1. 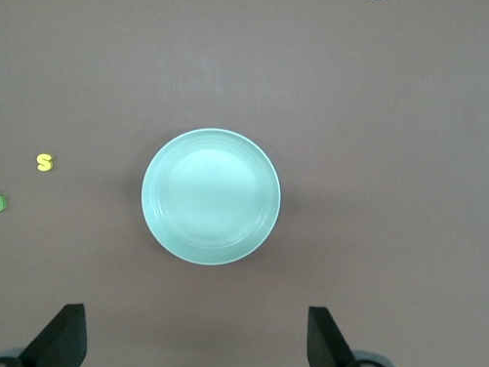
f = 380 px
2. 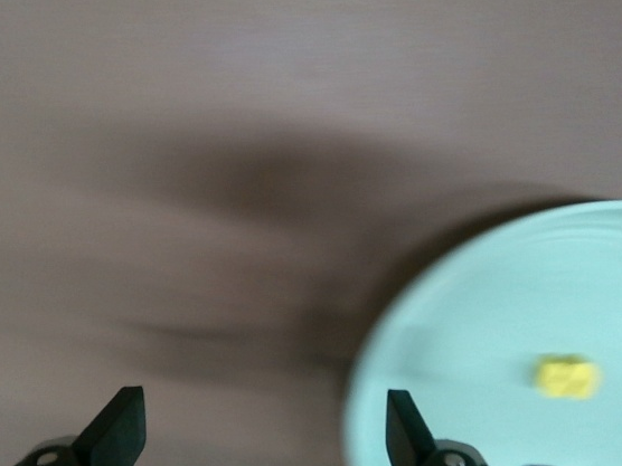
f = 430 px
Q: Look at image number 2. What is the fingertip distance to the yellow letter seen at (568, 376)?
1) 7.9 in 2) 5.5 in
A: 2) 5.5 in
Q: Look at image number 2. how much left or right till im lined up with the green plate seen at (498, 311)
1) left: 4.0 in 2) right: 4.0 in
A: 2) right: 4.0 in
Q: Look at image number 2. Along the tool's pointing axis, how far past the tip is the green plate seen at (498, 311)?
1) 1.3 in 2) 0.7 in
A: 1) 1.3 in
